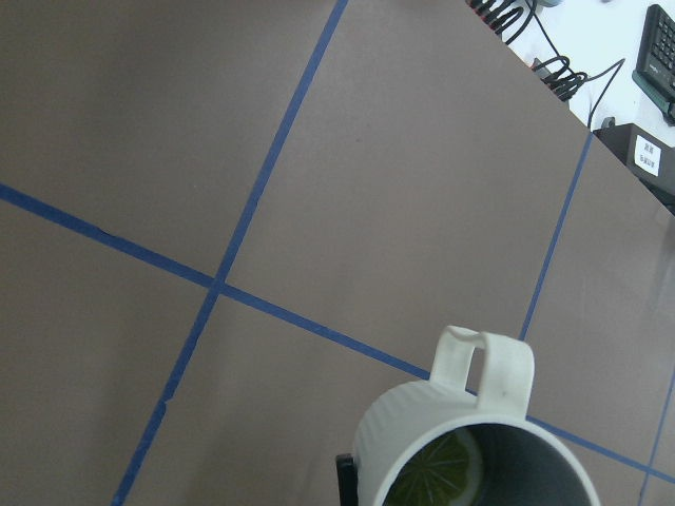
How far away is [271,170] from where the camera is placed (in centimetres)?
44.7

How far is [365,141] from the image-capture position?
1.630 ft

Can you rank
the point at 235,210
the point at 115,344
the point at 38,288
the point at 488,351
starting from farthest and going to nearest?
the point at 235,210 > the point at 115,344 > the point at 38,288 > the point at 488,351

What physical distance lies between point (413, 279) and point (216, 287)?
21.8 centimetres

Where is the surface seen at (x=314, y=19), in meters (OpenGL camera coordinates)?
(-0.022, 0.223, -0.462)

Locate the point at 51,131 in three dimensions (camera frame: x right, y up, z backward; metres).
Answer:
(-0.210, 0.091, -0.358)

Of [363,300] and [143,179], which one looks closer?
[143,179]

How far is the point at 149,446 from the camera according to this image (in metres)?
0.401

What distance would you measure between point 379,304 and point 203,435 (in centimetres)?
21.1

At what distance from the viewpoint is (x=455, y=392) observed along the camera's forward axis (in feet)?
0.764

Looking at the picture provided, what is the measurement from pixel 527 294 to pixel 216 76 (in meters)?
0.456

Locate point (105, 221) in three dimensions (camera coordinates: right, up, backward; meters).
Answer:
(-0.179, 0.026, -0.378)

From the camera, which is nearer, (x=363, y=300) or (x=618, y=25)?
(x=363, y=300)

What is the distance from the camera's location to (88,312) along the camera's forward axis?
0.375 meters

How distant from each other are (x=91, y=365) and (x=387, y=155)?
33.5cm

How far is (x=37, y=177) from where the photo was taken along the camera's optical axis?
0.354 meters

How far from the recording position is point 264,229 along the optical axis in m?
0.445

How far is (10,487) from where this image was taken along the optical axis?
353mm

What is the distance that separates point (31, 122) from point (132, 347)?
18.3 centimetres

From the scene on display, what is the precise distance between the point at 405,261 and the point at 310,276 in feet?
0.379

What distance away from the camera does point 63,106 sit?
361 millimetres

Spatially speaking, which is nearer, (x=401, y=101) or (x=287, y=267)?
(x=287, y=267)

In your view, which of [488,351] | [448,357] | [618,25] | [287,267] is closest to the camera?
[488,351]
